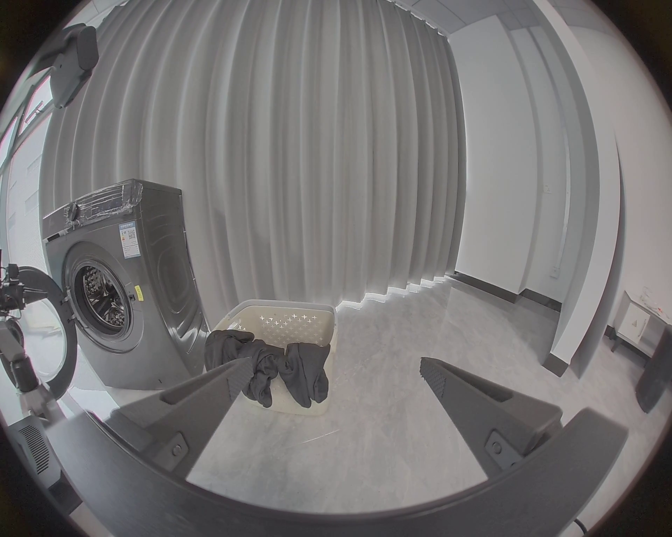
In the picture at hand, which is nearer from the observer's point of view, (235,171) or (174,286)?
(174,286)

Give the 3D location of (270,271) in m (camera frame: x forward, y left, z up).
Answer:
(1.000, 0.377, -0.017)

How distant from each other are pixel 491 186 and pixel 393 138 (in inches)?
40.17

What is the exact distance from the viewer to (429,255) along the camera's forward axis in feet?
5.058

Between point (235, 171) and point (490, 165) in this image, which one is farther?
point (490, 165)

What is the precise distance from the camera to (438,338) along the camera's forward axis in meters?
0.928

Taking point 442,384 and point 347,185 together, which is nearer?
point 442,384

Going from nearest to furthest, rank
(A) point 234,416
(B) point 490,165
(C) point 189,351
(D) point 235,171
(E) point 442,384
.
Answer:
(E) point 442,384 < (A) point 234,416 < (C) point 189,351 < (D) point 235,171 < (B) point 490,165

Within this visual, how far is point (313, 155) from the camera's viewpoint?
89.3 cm

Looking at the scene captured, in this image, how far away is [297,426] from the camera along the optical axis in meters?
0.502

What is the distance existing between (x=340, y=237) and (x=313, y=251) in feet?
0.601

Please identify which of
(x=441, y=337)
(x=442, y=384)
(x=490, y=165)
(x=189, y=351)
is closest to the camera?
(x=442, y=384)

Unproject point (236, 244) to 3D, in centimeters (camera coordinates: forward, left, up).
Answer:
(88.1, 52.8, 12.4)

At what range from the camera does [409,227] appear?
1305 mm

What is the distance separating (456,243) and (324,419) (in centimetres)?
190.1

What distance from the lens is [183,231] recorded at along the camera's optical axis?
27.69 inches

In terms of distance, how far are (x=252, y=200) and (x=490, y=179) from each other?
74.20 inches

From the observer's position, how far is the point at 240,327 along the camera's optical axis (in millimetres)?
608

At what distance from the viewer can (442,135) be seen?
1.177 metres

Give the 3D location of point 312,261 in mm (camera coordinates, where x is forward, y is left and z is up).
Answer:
(1070, 146, 42)

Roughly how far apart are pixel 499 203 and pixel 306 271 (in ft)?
5.568

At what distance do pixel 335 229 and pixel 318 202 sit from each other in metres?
0.184

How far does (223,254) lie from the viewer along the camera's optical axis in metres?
0.884
